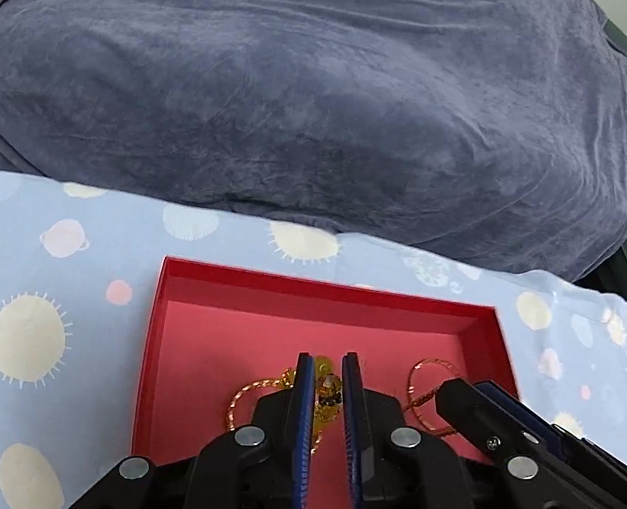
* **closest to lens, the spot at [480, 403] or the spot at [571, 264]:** The spot at [480, 403].
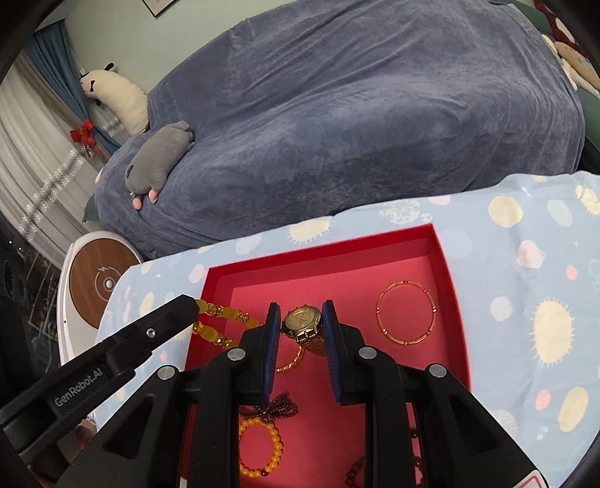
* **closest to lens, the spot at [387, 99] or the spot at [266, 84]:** The spot at [387, 99].
